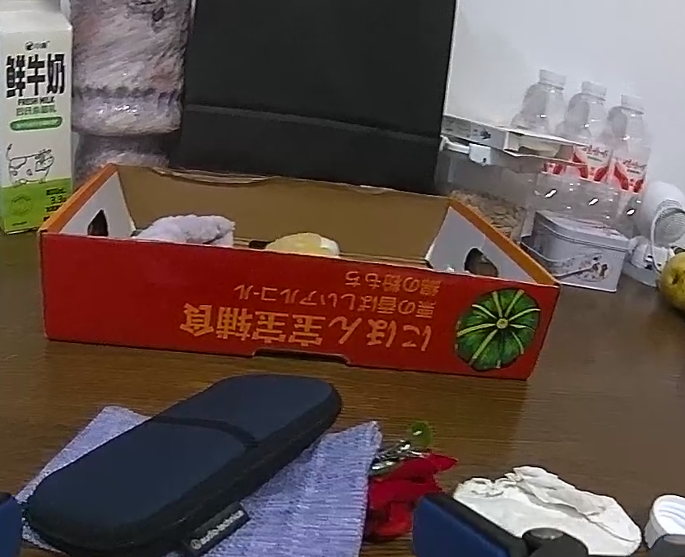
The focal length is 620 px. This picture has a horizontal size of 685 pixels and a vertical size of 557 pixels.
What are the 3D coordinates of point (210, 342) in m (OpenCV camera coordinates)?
(-0.080, 0.039, 0.366)

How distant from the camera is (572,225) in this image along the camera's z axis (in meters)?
0.66

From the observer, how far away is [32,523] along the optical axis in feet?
0.61

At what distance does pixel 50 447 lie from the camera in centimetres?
26.0

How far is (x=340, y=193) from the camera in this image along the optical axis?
57.6 cm

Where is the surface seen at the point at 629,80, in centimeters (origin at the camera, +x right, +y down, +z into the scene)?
(38.9, -26.5, 72.5)

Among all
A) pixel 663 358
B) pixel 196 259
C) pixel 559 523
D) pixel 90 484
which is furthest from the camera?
pixel 663 358

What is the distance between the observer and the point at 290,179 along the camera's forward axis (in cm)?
56.4

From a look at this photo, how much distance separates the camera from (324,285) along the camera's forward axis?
0.36 metres

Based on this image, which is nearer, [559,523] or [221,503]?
[221,503]

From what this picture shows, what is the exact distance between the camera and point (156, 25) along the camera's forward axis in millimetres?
537

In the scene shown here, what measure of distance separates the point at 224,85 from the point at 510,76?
353 millimetres

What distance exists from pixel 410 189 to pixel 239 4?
248mm

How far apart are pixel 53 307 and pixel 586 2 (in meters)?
0.71

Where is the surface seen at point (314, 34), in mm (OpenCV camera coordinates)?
(-19, -238, 568)

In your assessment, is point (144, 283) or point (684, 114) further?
point (684, 114)

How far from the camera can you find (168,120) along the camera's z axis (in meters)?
0.58

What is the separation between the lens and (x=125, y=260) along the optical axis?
33.7cm

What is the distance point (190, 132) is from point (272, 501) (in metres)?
0.45

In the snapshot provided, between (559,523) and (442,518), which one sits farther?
(559,523)

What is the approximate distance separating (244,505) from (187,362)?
153 mm

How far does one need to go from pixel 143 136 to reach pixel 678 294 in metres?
0.61

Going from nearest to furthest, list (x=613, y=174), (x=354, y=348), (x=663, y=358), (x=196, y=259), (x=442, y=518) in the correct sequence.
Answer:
(x=442, y=518), (x=196, y=259), (x=354, y=348), (x=663, y=358), (x=613, y=174)
